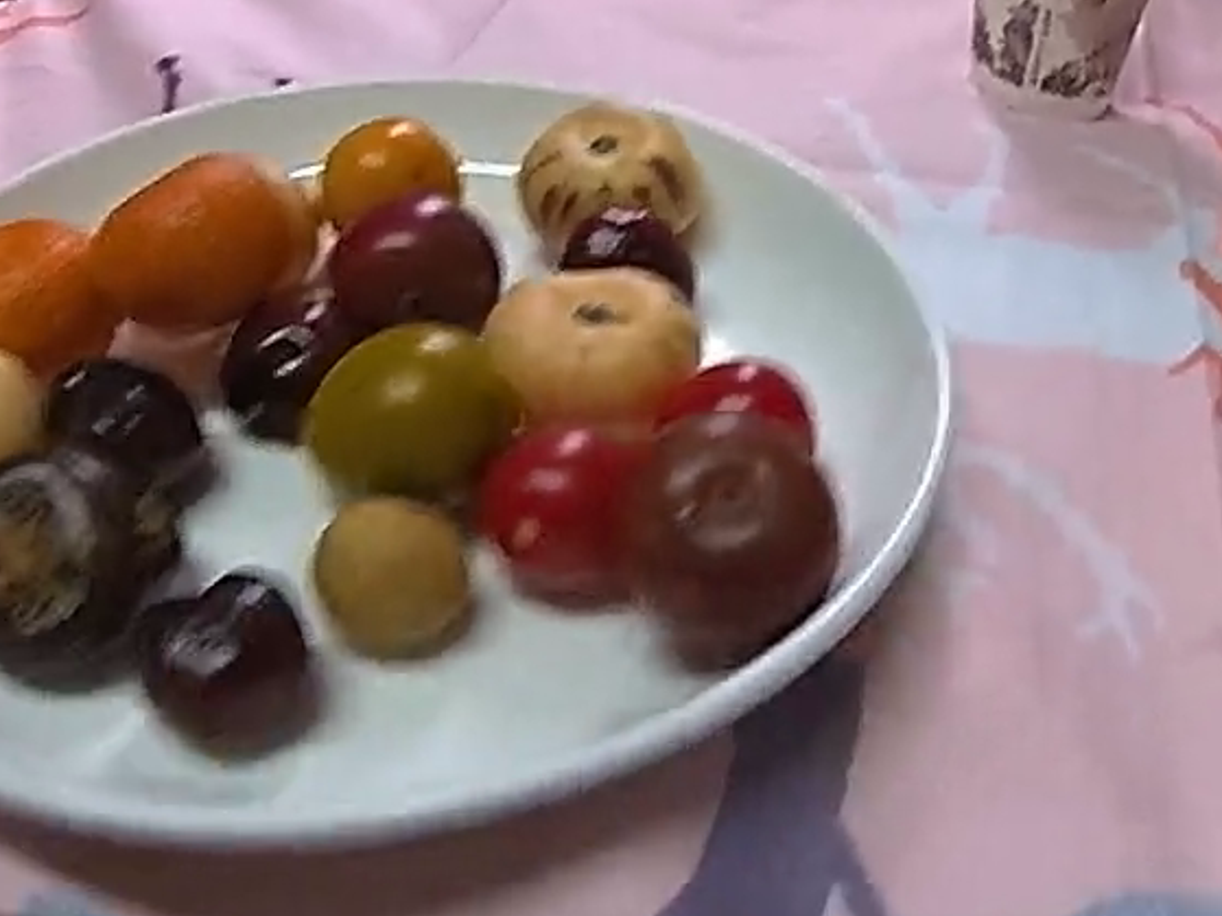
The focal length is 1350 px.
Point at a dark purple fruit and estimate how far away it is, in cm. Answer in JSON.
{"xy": [615, 235], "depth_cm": 30.4}
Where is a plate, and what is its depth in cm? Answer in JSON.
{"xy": [541, 709], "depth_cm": 24.1}
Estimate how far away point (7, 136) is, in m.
0.44
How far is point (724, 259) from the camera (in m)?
0.33
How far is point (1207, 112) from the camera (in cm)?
40.1
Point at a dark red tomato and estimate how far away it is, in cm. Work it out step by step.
Pixel: (554, 492)
Opposite edges: (540, 597), (572, 425)
Span in the image = √((572 − 540)² + (597 − 425)²) = 175 px
Physical span ≈ 3.3 cm
Depth = focal length × physical span ÷ span in the image = 1350 × 3.3 ÷ 175 = 25.5 cm
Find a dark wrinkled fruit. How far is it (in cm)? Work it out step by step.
Pixel: (226, 659)
Opposite edges: (197, 595), (264, 747)
Span in the image = √((264 − 197)² + (747 − 595)²) = 166 px
Physical span ≈ 2.9 cm
Depth = focal length × physical span ÷ span in the image = 1350 × 2.9 ÷ 166 = 23.6 cm
